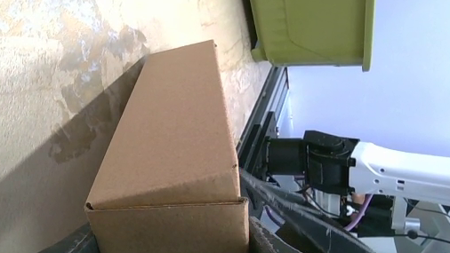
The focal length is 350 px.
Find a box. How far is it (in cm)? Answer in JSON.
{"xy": [166, 208], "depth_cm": 10.7}
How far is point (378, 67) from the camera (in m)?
0.72
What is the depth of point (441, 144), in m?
0.77
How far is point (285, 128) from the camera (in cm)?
80.0
